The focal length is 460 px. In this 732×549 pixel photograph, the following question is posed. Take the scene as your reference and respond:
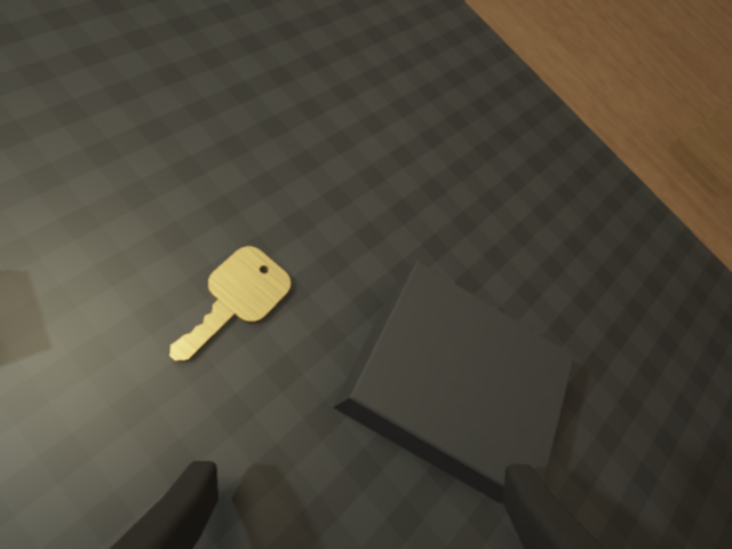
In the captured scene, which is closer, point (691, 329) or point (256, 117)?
point (256, 117)

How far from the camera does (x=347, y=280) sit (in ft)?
0.67

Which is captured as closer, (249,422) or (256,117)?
(249,422)

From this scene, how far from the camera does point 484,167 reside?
0.841 ft

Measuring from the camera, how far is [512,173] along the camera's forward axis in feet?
0.86

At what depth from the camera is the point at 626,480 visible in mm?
207

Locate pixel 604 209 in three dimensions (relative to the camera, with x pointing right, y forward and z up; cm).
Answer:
(14.1, 27.3, 3.8)

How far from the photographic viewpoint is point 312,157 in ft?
0.73

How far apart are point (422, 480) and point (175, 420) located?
9.6cm

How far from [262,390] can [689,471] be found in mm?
204

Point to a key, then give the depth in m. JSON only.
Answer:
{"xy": [237, 296], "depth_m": 0.183}

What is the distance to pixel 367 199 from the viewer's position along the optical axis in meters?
0.22

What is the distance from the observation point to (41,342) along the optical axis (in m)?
0.16

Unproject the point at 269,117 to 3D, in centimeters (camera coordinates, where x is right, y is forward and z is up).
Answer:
(-4.7, 22.5, 7.7)

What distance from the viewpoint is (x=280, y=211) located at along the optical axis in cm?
20.7

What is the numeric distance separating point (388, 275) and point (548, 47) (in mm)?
1890

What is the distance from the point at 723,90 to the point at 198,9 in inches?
99.37

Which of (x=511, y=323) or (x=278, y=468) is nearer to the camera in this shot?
(x=278, y=468)
